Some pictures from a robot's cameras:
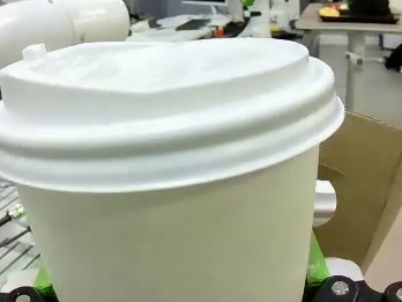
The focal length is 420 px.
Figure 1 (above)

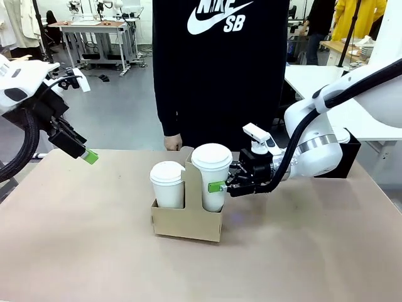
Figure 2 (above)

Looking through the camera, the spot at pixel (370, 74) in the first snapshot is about 4147 mm away.
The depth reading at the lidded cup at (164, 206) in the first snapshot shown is 70 mm.
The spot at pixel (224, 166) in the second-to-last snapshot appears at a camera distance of 70 mm.
